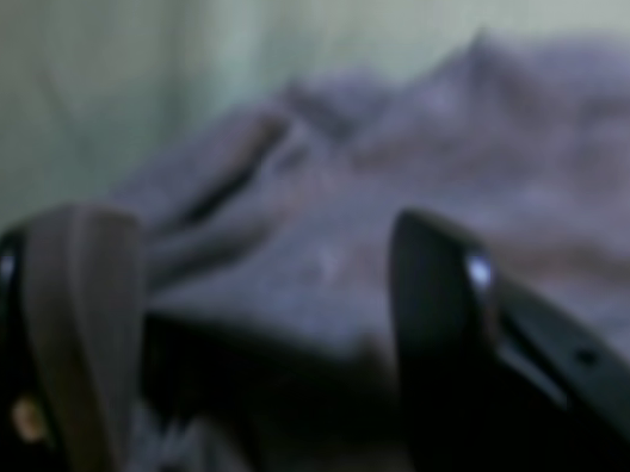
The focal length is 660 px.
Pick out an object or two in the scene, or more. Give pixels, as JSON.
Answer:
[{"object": "crumpled t-shirt", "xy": [572, 222]}]

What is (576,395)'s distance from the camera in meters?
0.070

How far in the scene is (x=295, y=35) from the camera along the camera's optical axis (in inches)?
10.26

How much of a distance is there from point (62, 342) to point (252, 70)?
0.623 feet

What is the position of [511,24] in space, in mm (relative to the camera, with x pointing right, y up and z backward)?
(72, 78, -259)

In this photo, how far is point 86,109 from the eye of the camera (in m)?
0.251

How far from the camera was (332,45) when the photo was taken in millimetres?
258

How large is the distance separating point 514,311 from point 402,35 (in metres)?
0.195

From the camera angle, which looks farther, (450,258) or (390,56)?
(390,56)

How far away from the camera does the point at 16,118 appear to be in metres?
0.250

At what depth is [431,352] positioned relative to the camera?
9.4 centimetres

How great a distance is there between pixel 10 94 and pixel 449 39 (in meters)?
0.170

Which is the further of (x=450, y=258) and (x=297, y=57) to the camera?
(x=297, y=57)

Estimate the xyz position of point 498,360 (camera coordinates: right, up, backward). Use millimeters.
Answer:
(22, -15, -80)

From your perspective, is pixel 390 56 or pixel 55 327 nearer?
pixel 55 327

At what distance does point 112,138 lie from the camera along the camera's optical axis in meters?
0.245

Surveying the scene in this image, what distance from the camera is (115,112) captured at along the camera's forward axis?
0.820 ft
